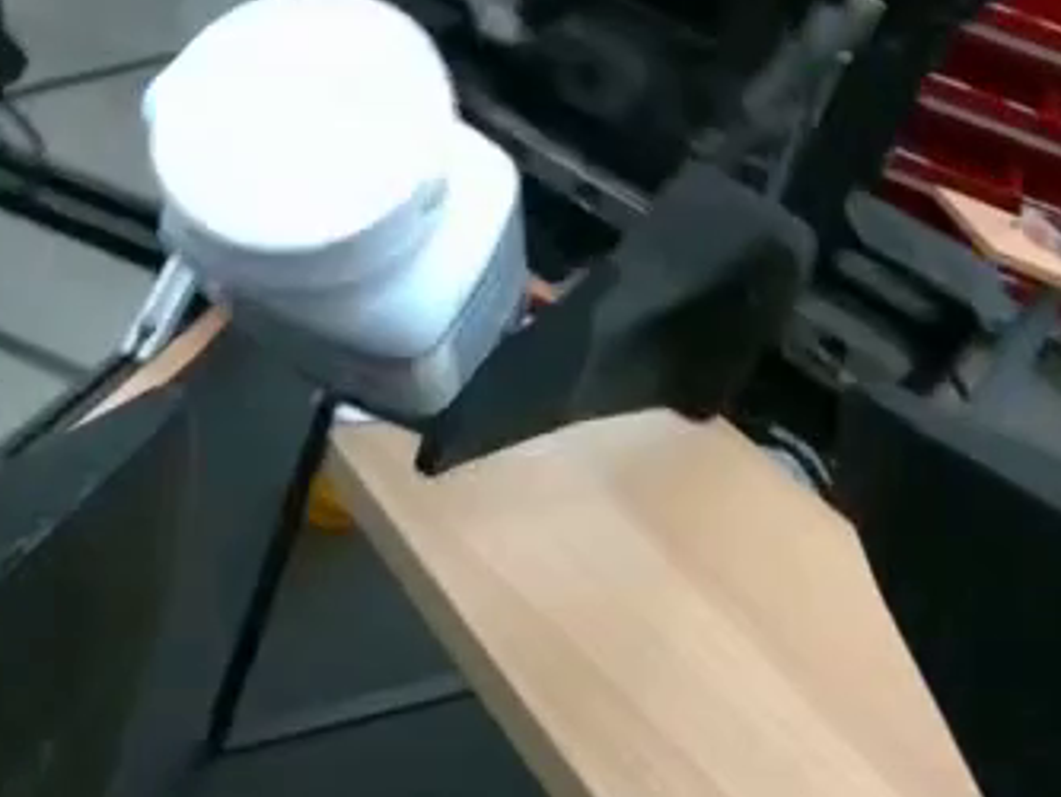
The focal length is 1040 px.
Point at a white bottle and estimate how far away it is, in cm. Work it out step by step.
Location: (342, 224)
Edge pixels: (227, 302), (453, 106)
Size in the image = √((453 − 227)² + (302 − 106)²) = 299 px
Actual size ≈ 3.9 cm
Distance from the camera = focal length × actual size / size in the image = 1040 × 3.9 / 299 = 13.6 cm
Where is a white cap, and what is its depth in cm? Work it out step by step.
Location: (301, 116)
Edge pixels: (156, 174), (450, 101)
Size in the image = √((450 − 156)² + (174 − 101)²) = 303 px
Actual size ≈ 3.8 cm
Distance from the camera = focal length × actual size / size in the image = 1040 × 3.8 / 303 = 13.0 cm
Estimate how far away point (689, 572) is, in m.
0.330
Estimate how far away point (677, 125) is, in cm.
22.7
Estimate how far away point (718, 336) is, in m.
0.212
